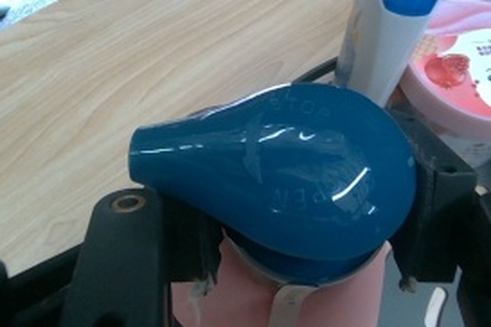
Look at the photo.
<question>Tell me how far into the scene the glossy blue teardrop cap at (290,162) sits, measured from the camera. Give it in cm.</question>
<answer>Approximately 7.3 cm.</answer>
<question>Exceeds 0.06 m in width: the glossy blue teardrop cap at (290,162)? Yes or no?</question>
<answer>no</answer>
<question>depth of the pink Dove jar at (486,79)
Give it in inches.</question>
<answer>About 8.7 in.</answer>
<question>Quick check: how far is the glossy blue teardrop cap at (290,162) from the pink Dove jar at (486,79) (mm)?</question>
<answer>That's roughly 194 mm.</answer>
